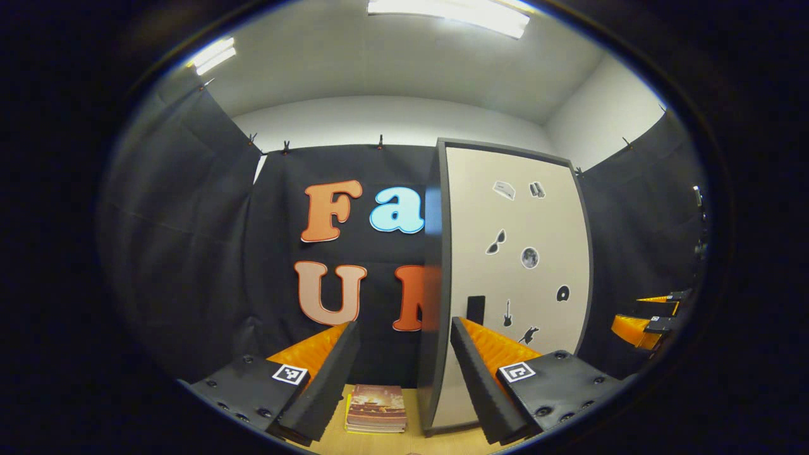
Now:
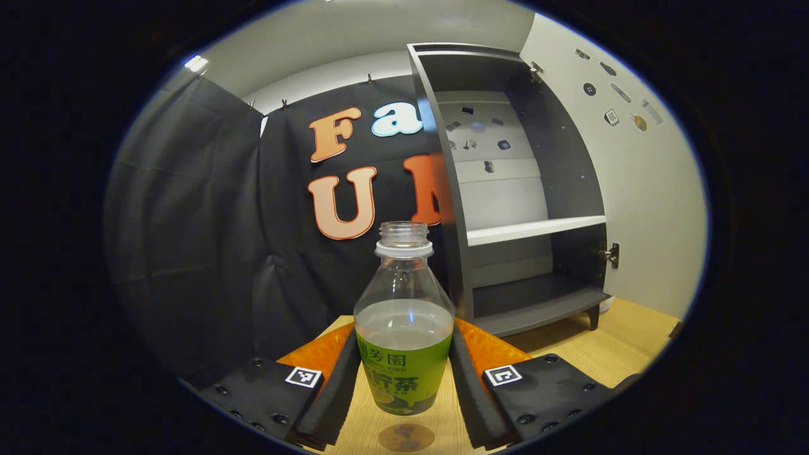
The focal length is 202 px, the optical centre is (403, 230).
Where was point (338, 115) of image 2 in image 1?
[338, 187]
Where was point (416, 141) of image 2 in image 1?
[413, 244]
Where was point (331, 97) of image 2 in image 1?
[335, 156]
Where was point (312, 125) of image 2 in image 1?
[308, 190]
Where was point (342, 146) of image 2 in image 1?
[336, 232]
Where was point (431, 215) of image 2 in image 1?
[413, 323]
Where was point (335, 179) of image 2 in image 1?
[323, 268]
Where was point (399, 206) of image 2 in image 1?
[384, 309]
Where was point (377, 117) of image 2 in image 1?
[378, 203]
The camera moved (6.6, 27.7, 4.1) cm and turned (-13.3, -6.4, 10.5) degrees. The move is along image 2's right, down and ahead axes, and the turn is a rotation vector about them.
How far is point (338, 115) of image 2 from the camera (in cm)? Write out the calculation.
In image 1: (338, 187)
Lens distortion: too large to triangulate
Depth by eye: about 85.5 cm
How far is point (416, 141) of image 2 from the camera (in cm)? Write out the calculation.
In image 1: (413, 244)
Lens distortion: too large to triangulate
Depth by eye: about 77.3 cm
